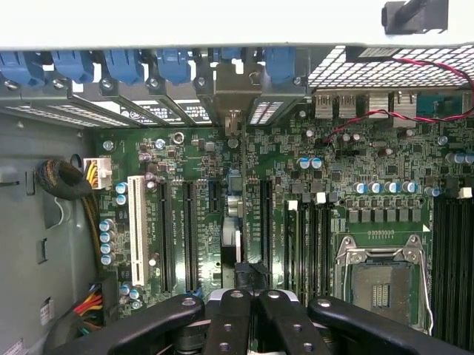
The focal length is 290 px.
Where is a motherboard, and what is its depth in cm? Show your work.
Position in the image: (326, 208)
Edge pixels: (99, 201), (434, 218)
Size in pixels = sqrt((434 - 99)^2 + (218 - 201)^2) = 335 px
Real size ≈ 27.4 cm
Distance = focal length * real size / size in pixels = 290 * 27.4 / 335 = 23.7 cm
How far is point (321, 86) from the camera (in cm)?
19.1
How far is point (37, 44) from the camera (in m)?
0.083
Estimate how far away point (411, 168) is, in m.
0.236
